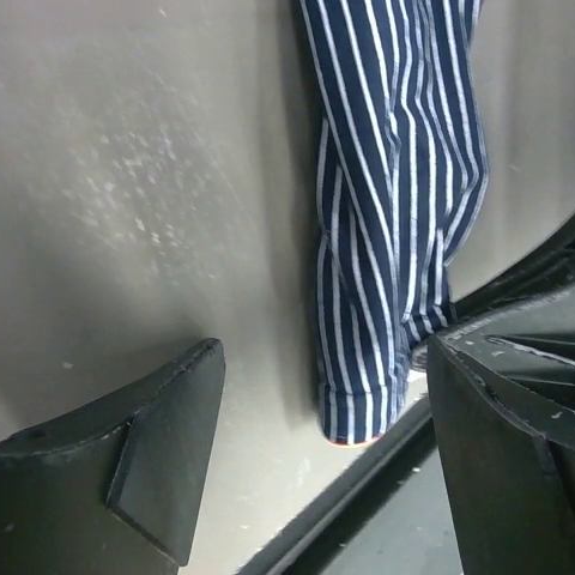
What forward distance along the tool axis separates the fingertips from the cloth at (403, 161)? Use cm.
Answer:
About 6.2 cm
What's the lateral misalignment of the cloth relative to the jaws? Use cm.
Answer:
Right: 2.8 cm
